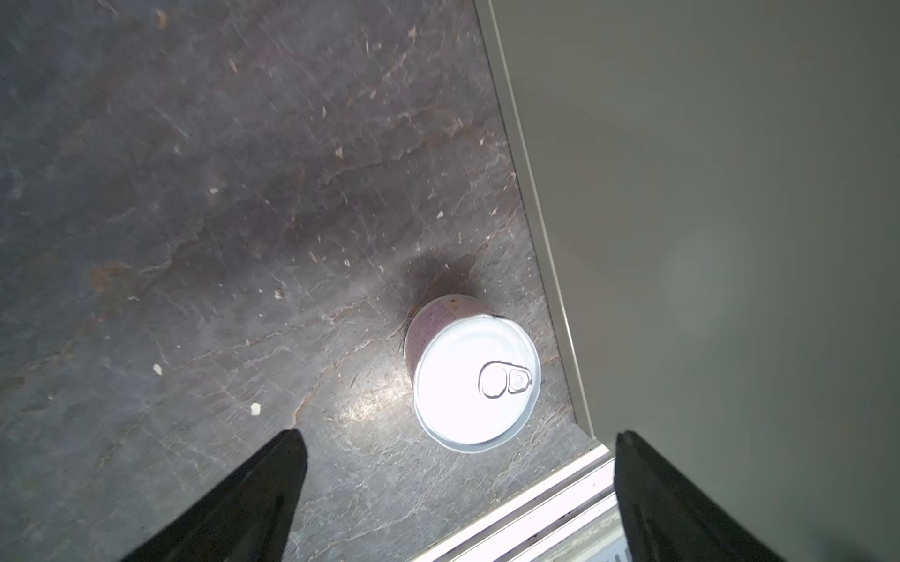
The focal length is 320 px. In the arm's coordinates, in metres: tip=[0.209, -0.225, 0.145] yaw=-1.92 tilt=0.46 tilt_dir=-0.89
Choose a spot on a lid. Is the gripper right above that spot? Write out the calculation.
Lid: pixel (476, 379)
Where the gripper would land: (417, 361)
Offset right in the picture ≈ 0.033 m
Offset up in the picture ≈ -0.012 m
Picture right, in the arm's axes = (cos(yaw), sin(yaw)) = (cos(-1.92), sin(-1.92)) = (-0.342, -0.940)
Picture up, in the arm's axes = (-sin(yaw), cos(yaw)) = (0.940, -0.342)
Move = offset right * picture right + offset up * picture up = 0.033 * (-0.342, -0.940) + (-0.012) * (0.940, -0.342) = (-0.023, -0.027) m
Target = tip + move = (0.209, -0.225) + (-0.023, -0.027) = (0.186, -0.252) m
Length of the move = sqrt((-0.023)^2 + (-0.027)^2) = 0.035 m
Lined up (within 0.02 m)? 0.035 >= 0.02, so no
